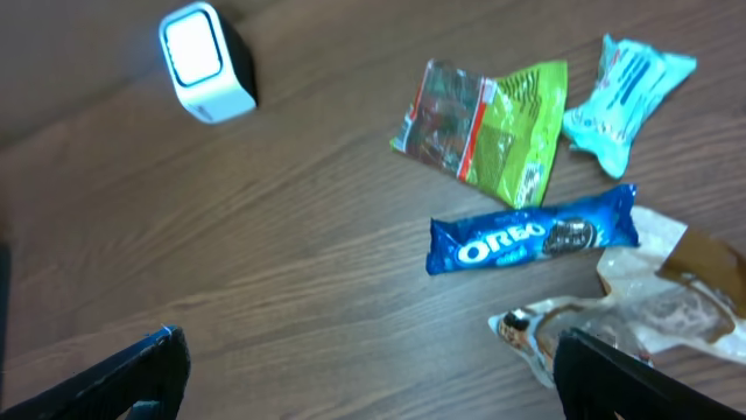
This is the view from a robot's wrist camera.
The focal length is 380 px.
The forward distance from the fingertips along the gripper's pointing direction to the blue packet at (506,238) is 238 mm.
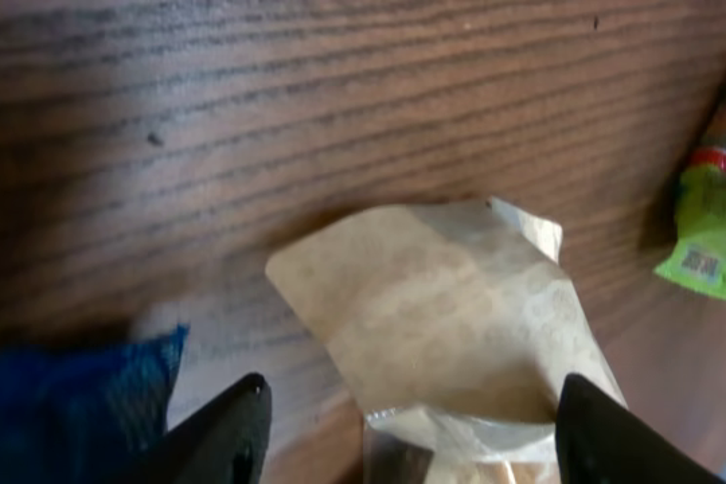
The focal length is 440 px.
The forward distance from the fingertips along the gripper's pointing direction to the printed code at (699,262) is 148 mm.
